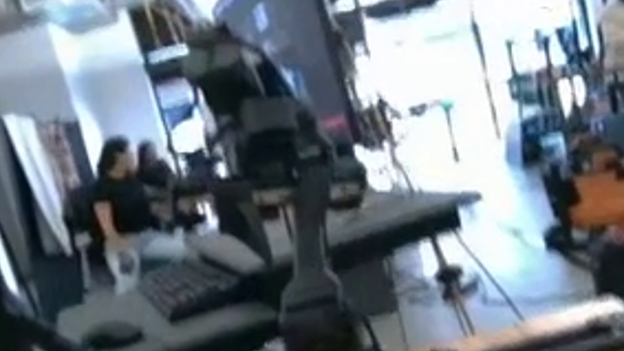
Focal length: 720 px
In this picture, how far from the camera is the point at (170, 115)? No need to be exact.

roughly 5.5m

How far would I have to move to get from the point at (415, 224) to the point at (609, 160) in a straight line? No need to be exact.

roughly 3.6m

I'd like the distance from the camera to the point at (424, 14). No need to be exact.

roughly 5.3m

